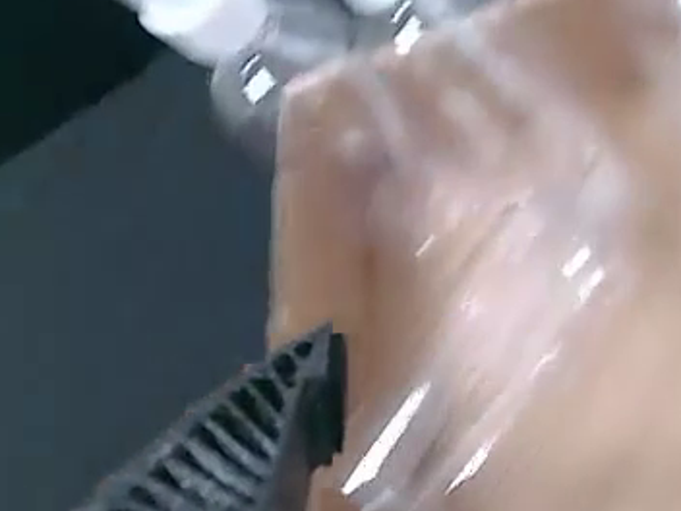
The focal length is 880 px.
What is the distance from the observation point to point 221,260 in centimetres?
33.8

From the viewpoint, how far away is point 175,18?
196 millimetres

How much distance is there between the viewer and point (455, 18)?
210mm

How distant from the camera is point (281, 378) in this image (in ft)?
0.394

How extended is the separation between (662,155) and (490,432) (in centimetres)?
9.4

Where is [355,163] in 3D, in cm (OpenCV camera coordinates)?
(0.4, -2.8, 26.2)

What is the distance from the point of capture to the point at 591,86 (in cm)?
26.2

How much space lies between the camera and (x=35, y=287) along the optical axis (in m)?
0.401

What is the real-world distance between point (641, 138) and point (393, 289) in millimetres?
89

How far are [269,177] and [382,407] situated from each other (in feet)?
0.368

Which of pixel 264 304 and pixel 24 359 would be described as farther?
pixel 24 359

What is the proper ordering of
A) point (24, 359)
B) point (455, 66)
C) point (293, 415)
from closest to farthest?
point (293, 415), point (455, 66), point (24, 359)

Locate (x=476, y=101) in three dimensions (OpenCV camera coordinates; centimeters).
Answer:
(3.9, -4.4, 24.6)

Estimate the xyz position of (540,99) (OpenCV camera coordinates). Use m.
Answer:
(0.059, -0.046, 0.254)

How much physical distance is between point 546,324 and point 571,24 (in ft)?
0.283

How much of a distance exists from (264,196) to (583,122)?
0.129 m

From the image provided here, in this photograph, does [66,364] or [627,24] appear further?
[66,364]

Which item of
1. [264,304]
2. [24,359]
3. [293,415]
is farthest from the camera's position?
[24,359]

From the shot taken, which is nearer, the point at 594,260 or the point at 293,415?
the point at 293,415

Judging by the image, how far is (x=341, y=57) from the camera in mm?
225

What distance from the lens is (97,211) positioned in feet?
1.301

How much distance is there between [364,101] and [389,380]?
8.6cm

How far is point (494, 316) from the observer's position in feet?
0.844
